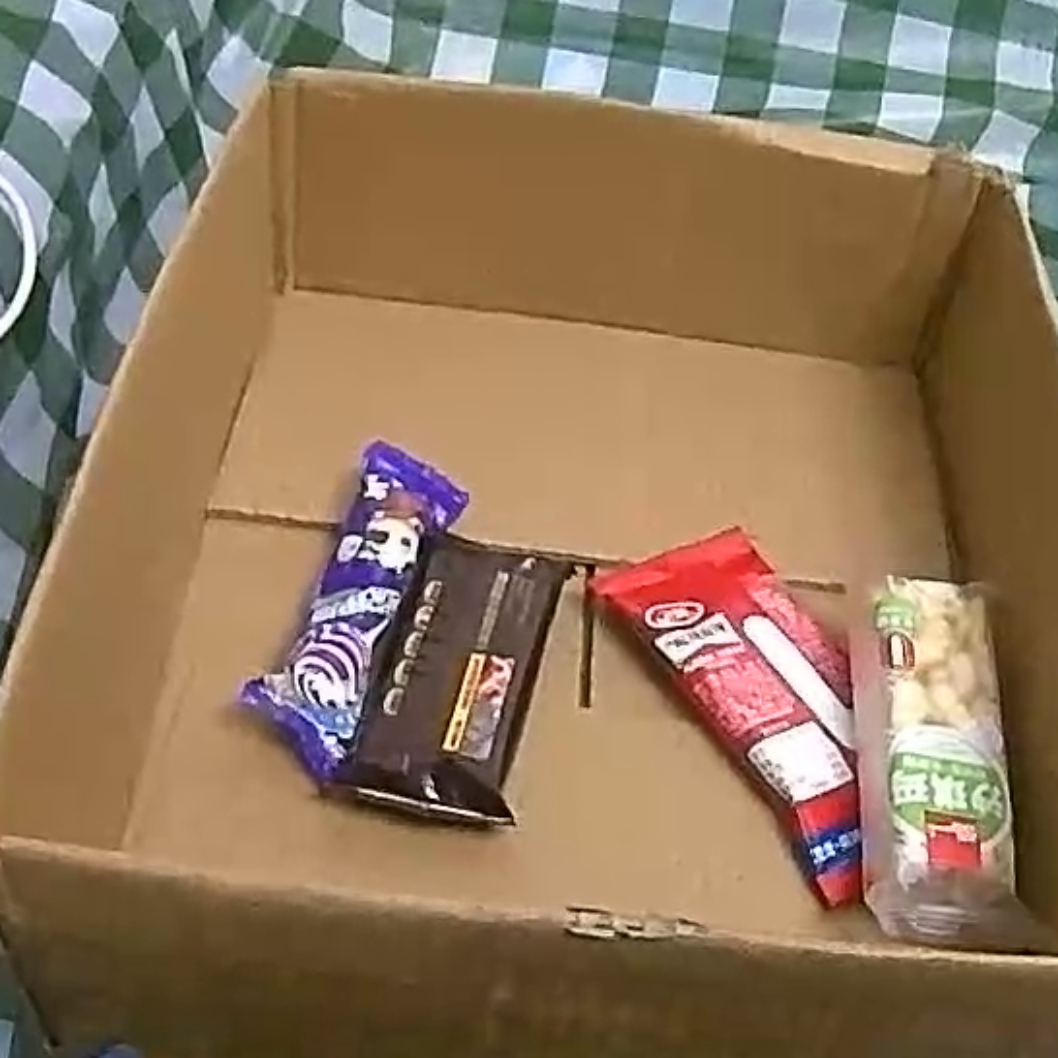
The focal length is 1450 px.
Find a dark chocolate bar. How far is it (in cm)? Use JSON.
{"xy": [467, 679], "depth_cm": 41.9}
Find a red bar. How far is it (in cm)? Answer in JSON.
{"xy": [748, 698], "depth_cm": 43.0}
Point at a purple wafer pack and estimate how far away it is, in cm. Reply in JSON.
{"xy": [361, 611], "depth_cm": 42.1}
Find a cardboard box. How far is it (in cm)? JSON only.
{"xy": [516, 1037], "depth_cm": 31.3}
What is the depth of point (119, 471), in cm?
36.3
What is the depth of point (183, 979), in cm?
30.1
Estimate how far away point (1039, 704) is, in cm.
40.6
